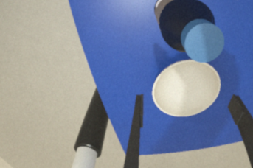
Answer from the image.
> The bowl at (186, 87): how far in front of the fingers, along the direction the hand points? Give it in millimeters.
About 151 millimeters.
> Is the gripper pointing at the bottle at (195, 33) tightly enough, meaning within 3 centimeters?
No
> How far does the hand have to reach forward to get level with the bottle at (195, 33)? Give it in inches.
I'd say 0.2 inches.
